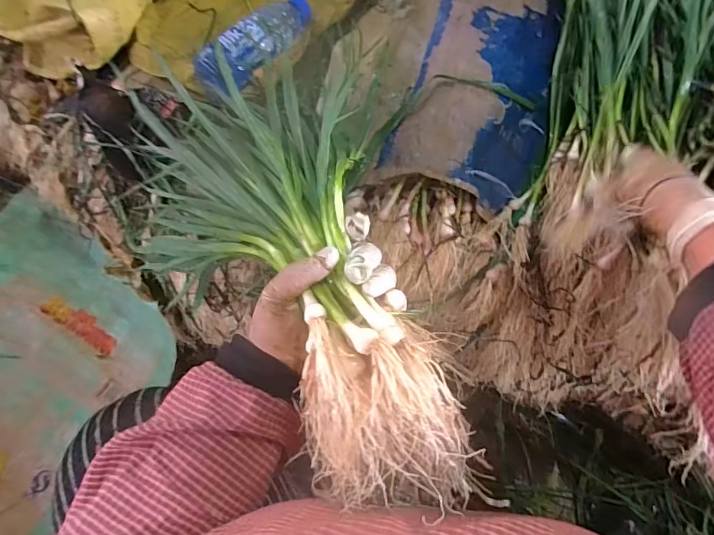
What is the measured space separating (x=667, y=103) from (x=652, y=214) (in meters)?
0.204

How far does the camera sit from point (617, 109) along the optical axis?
1.698 ft

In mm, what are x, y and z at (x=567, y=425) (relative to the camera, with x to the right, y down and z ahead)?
(374, 279, 788)

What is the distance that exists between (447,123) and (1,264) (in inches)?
38.17

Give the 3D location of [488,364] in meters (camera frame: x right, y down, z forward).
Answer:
(0.182, 0.133, 0.613)

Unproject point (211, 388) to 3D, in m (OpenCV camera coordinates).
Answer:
(-0.107, 0.088, 0.330)

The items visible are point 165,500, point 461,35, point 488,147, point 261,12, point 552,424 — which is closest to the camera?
point 165,500

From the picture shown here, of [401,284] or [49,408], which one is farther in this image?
[49,408]

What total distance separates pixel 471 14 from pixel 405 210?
307 millimetres

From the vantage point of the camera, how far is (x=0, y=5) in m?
0.716

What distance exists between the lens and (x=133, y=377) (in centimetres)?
82.8

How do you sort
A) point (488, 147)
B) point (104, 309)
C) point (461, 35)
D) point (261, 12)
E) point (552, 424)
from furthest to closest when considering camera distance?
point (104, 309), point (552, 424), point (261, 12), point (461, 35), point (488, 147)

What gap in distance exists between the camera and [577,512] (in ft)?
2.454

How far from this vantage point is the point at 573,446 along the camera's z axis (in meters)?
0.779

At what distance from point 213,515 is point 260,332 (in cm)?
12.4

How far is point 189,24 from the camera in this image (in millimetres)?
728

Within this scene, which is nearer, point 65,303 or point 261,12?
point 261,12

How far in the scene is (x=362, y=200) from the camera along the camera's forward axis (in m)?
0.571

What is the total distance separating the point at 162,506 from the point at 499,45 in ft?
2.025

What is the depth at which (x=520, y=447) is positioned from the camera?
80.6cm

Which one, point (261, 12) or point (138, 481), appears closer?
point (138, 481)

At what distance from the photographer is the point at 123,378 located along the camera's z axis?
0.839 m

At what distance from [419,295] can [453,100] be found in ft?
0.795
